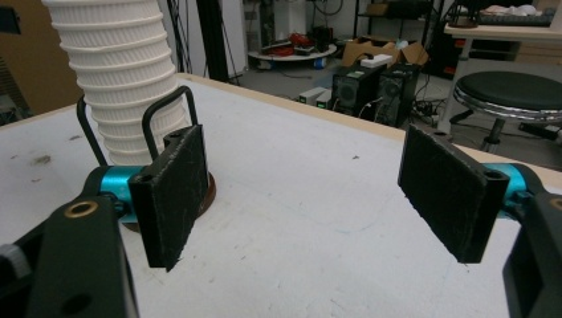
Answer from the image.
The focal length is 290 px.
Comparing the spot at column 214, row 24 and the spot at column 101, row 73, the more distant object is the spot at column 214, row 24.
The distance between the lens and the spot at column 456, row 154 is 0.08 metres.
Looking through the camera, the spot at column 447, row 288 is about 0.22 metres away.
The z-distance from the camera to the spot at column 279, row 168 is 0.37 metres.
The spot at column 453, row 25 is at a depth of 1.17 metres.
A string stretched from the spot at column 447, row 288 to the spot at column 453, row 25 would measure 1.29 metres.
